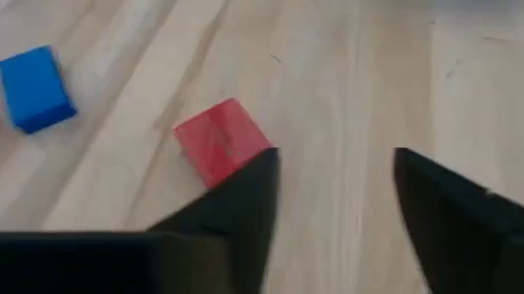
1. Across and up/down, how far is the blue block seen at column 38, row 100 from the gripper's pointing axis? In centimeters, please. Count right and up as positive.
-19.0, -2.4
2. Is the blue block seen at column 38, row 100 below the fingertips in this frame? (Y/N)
N
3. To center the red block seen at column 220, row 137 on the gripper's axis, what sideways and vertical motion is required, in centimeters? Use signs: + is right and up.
-6.2, -4.0
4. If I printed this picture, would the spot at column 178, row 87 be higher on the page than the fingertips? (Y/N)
Y
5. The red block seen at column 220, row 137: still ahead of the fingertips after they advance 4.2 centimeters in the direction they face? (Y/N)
Y
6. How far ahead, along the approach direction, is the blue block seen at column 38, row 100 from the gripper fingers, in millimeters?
125
